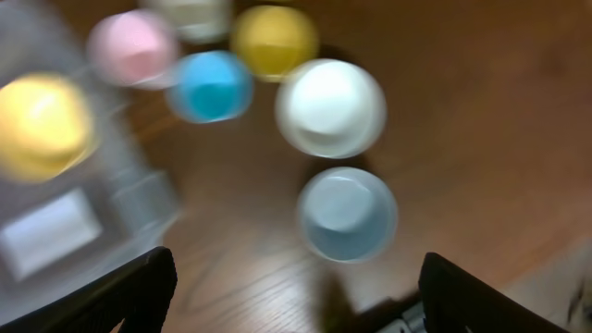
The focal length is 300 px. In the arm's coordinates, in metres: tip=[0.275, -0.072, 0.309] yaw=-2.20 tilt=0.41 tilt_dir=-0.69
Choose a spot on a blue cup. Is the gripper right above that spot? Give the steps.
Blue cup: pixel (210, 96)
Where the gripper would land: (288, 186)
Gap right in the picture ≈ -0.099 m
Gap up in the picture ≈ 0.117 m
Picture right, in the arm's axes = (cos(yaw), sin(yaw)) = (cos(-2.20), sin(-2.20)) = (-0.589, -0.808)
Picture up, in the arm's axes = (-sin(yaw), cos(yaw)) = (0.808, -0.589)
Move = gap right × picture right + gap up × picture up = -0.099 × (-0.589, -0.808) + 0.117 × (0.808, -0.589) = (0.153, 0.011) m
New position = tip + move = (0.275, -0.072) + (0.153, 0.011) = (0.428, -0.061) m
Distance to move = √(0.153² + 0.011²) = 0.153 m
Lined up (within 0.02 m)? 0.153 ≥ 0.02, so no
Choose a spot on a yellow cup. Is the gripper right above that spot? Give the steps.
Yellow cup: pixel (48, 140)
Where the gripper would land: (288, 186)
Gap right in the picture ≈ -0.316 m
Gap up in the picture ≈ 0.062 m
Picture right, in the arm's axes = (cos(yaw), sin(yaw)) = (cos(-2.20), sin(-2.20)) = (-0.589, -0.808)
Picture up, in the arm's axes = (-sin(yaw), cos(yaw)) = (0.808, -0.589)
Move = gap right × picture right + gap up × picture up = -0.316 × (-0.589, -0.808) + 0.062 × (0.808, -0.589) = (0.236, 0.219) m
New position = tip + move = (0.275, -0.072) + (0.236, 0.219) = (0.511, 0.147) m
Distance to move = √(0.236² + 0.219²) = 0.322 m
Lined up (within 0.02 m)? 0.322 ≥ 0.02, so no
